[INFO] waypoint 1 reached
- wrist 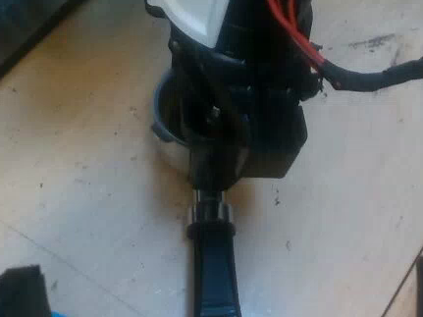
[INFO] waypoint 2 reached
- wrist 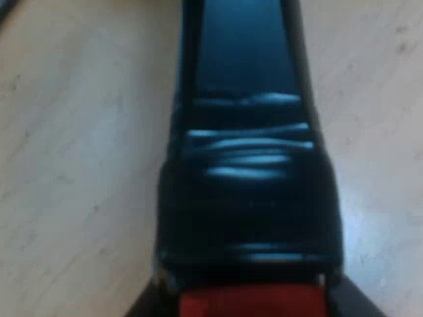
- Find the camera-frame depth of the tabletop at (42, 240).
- 8 in
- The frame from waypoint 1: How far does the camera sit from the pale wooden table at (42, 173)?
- 13 in
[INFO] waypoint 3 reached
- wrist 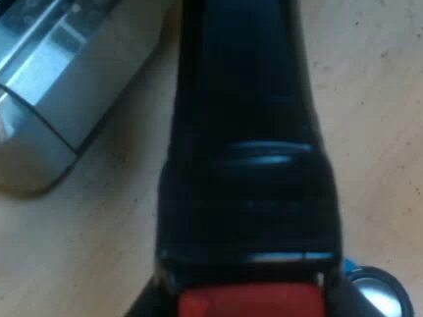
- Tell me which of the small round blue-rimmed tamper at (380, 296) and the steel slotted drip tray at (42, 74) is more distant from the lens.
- the steel slotted drip tray
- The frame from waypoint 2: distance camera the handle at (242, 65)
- 4 in
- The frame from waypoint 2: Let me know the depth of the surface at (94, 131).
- 8 in
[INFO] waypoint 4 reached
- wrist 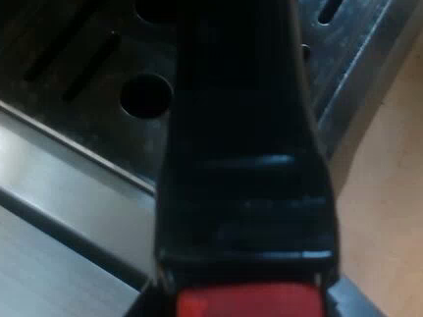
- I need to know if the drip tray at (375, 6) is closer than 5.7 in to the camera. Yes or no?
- no
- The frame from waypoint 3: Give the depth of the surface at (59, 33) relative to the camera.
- 8 in
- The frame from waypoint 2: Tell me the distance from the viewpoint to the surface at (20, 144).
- 8 in
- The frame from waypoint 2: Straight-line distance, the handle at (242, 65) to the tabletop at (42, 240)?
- 5 in
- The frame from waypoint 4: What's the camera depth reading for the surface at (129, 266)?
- 8 in
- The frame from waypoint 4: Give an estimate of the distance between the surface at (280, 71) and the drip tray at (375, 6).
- 6 in
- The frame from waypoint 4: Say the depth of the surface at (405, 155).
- 11 in
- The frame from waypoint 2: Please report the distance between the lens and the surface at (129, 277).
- 8 in
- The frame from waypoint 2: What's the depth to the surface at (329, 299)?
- 4 in
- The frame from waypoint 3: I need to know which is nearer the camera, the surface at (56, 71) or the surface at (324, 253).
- the surface at (324, 253)
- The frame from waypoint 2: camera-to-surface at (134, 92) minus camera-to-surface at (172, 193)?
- 5 in
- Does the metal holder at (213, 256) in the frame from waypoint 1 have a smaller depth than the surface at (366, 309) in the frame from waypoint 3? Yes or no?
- no
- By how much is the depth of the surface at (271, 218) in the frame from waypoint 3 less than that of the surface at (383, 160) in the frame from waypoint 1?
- 11 in
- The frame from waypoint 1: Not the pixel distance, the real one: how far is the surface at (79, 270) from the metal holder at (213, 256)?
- 3 in
